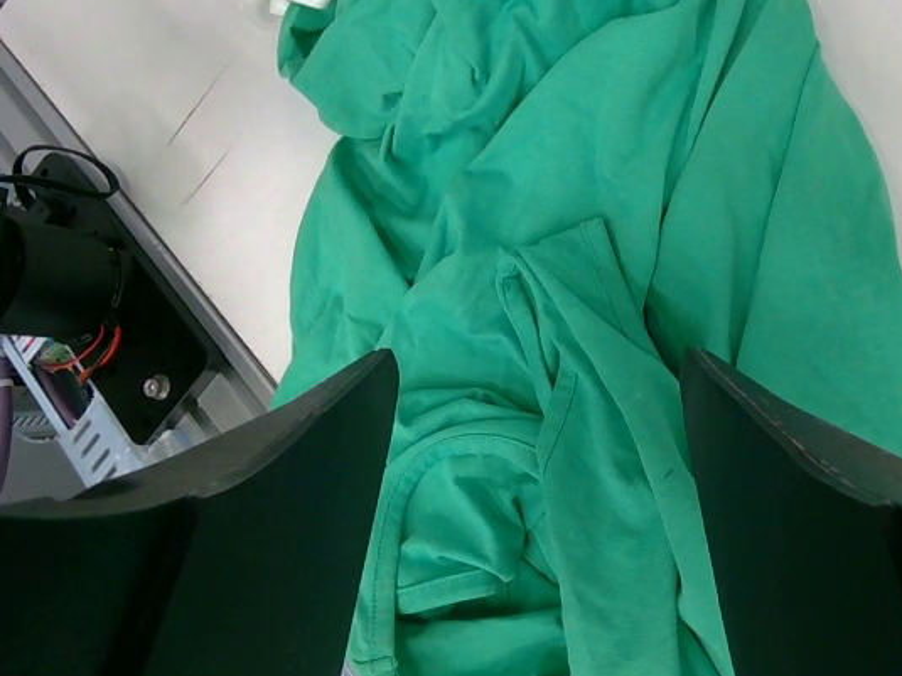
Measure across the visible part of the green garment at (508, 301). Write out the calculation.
Actual size ≈ 27.3 cm
Endpoints: (293, 359), (886, 201)
Apparent size = √((886 - 293)² + (359 - 201)²) = 614 px
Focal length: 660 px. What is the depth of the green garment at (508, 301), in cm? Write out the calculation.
Depth = focal length · actual size / apparent size = 660 · 27.3 / 614 = 29.3 cm
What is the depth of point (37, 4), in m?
0.459
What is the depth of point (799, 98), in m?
0.253
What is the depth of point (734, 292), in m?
0.253
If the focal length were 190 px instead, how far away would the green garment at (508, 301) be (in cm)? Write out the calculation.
Depth = focal length · actual size / apparent size = 190 · 27.3 / 614 = 8.4 cm
